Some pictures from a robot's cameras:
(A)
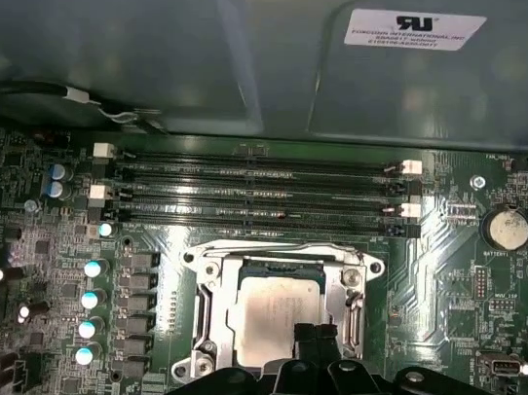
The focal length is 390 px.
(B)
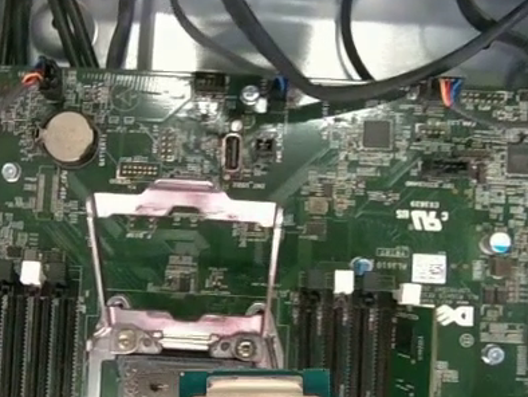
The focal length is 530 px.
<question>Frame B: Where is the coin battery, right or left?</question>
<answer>left</answer>
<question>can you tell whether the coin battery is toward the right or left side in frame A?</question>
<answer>right</answer>
